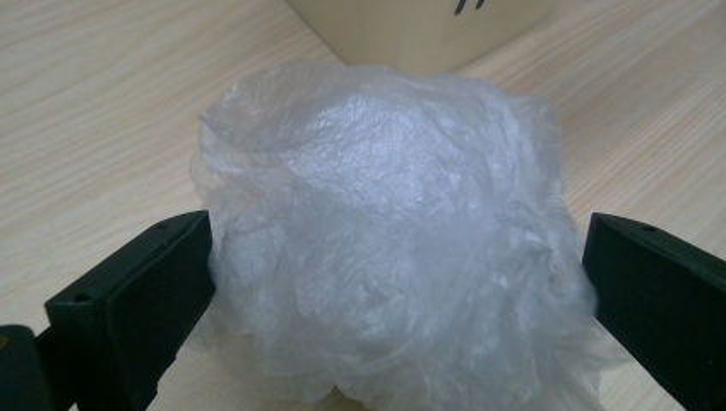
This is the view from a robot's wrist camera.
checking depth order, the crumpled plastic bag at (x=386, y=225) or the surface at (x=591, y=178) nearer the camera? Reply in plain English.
The crumpled plastic bag at (x=386, y=225) is in front.

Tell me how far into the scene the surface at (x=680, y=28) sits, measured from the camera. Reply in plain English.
Around 0.232 m.

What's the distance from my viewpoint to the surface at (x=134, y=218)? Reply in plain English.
Depth: 0.162 m.

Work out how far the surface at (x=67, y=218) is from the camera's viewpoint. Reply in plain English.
Roughly 0.162 m from the viewpoint.

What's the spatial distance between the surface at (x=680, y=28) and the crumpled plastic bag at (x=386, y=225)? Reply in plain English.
I get 0.267 m.

